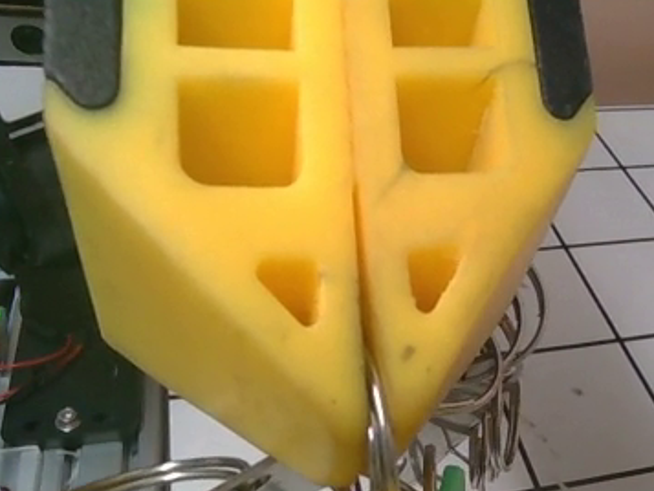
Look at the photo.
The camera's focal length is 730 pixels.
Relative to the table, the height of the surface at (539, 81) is three hundred twenty-one millimetres.
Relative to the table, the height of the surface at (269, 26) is three hundred twenty-three millimetres.
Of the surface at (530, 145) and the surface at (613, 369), the surface at (613, 369) is lower.
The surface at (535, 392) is zero millimetres above the table.
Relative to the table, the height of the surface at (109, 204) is three hundred sixteen millimetres.
